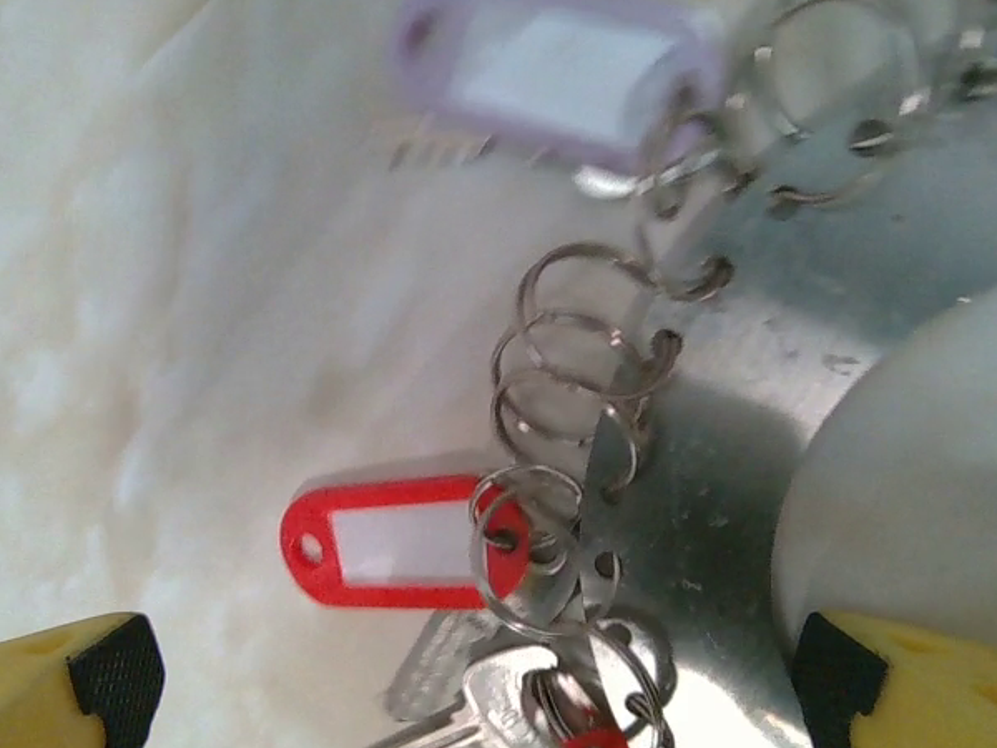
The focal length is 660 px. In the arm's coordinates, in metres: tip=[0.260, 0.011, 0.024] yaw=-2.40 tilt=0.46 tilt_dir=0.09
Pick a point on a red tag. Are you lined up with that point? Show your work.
Red tag: at (384, 544)
Where the gripper would land: (512, 599)
Error right in the picture ≈ -0.024 m
Error up in the picture ≈ 0.005 m
Picture right, in the arm's axes = (cos(yaw), sin(yaw)) = (cos(-2.40), sin(-2.40)) = (-0.737, -0.675)
Picture up, in the arm's axes = (-sin(yaw), cos(yaw)) = (0.675, -0.737)
Move = error right · picture right + error up · picture up = -0.024 · (-0.737, -0.675) + 0.005 · (0.675, -0.737) = (0.021, 0.013) m
Target = tip + move = (0.260, 0.011) + (0.021, 0.013) = (0.281, 0.024) m
Distance to move = √(0.021² + 0.013²) = 0.025 m
Lined up (within 0.02 m)? 0.025 ≥ 0.02, so no
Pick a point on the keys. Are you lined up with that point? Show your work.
Keys: at (441, 723)
Where the gripper would land: (512, 599)
Error right in the picture ≈ -0.014 m
Error up in the picture ≈ -0.028 m
Picture right, in the arm's axes = (cos(yaw), sin(yaw)) = (cos(-2.40), sin(-2.40)) = (-0.737, -0.675)
Picture up, in the arm's axes = (-sin(yaw), cos(yaw)) = (0.675, -0.737)
Move = error right · picture right + error up · picture up = -0.014 · (-0.737, -0.675) + (-0.028) · (0.675, -0.737) = (-0.009, 0.030) m
Target = tip + move = (0.260, 0.011) + (-0.009, 0.030) = (0.251, 0.041) m
Distance to move = √((-0.009)² + 0.030²) = 0.031 m
Lined up (within 0.02 m)? 0.031 ≥ 0.02, so no
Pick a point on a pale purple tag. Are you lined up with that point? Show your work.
Pale purple tag: at (549, 67)
Where the gripper would land: (512, 599)
Error right in the picture ≈ 0.005 m
Error up in the picture ≈ 0.081 m
Picture right, in the arm's axes = (cos(yaw), sin(yaw)) = (cos(-2.40), sin(-2.40)) = (-0.737, -0.675)
Picture up, in the arm's axes = (-sin(yaw), cos(yaw)) = (0.675, -0.737)
Move = error right · picture right + error up · picture up = 0.005 · (-0.737, -0.675) + 0.081 · (0.675, -0.737) = (0.051, -0.063) m
Target = tip + move = (0.260, 0.011) + (0.051, -0.063) = (0.311, -0.052) m
Distance to move = √(0.051² + (-0.063)²) = 0.081 m
Lined up (within 0.02 m)? 0.081 ≥ 0.02, so no
